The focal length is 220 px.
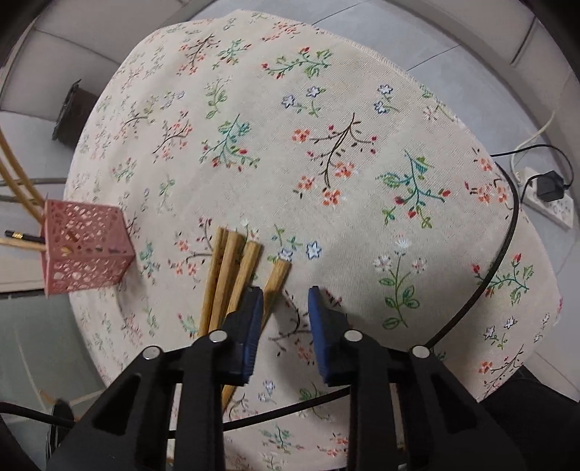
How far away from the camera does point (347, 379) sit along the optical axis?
2.57 inches

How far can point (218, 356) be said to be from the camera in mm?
70

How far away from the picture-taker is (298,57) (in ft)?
0.412

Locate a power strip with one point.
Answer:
(559, 211)

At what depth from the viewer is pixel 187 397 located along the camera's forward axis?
48mm

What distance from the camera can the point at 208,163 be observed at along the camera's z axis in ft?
0.506

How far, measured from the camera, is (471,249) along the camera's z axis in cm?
9.4

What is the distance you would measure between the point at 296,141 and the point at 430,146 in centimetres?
8.3

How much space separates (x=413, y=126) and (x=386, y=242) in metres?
0.072

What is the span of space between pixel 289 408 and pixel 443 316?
0.412 ft

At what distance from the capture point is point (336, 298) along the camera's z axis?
12.5cm

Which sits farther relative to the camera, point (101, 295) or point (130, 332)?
point (101, 295)

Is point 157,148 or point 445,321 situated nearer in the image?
point 445,321

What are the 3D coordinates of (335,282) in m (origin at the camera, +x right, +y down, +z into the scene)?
(0.028, 0.024, 0.125)

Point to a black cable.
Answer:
[504,246]

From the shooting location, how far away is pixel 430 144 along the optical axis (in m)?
0.100

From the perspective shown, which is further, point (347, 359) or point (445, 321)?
point (445, 321)

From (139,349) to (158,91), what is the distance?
0.298m

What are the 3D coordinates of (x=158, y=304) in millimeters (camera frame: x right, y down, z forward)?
(-120, 61, 179)
